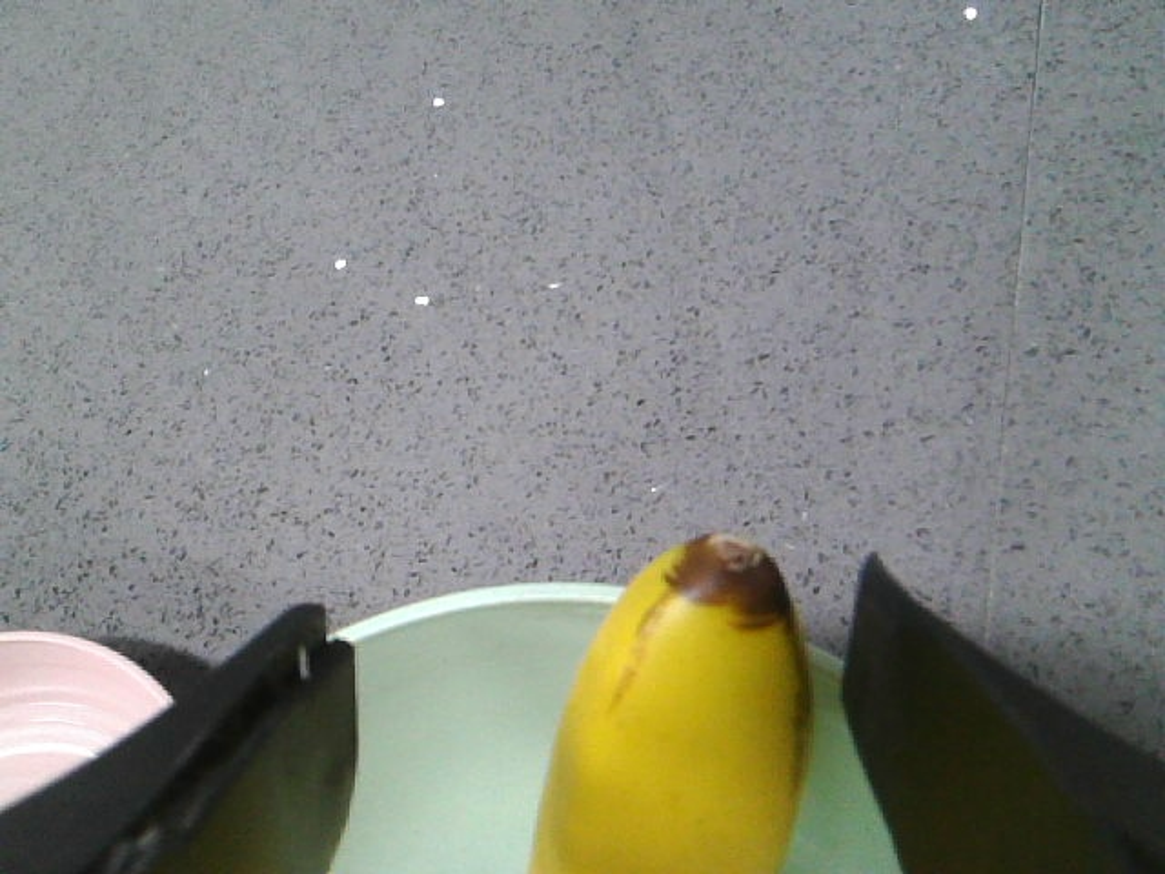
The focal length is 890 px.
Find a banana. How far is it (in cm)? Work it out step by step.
Pixel: (681, 745)
Endpoints: (571, 692), (809, 740)
Apparent size = sqrt((809 - 571)^2 + (740 - 692)^2) = 243 px
True size: about 3.6 cm
Depth = focal length * true size / apparent size = 890 * 3.6 / 243 = 13.2 cm
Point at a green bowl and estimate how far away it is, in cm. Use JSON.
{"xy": [466, 672], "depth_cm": 19.3}
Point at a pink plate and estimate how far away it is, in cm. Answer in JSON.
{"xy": [75, 696], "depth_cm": 27.2}
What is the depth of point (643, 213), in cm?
34.7
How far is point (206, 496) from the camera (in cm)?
32.4
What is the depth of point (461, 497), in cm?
29.8
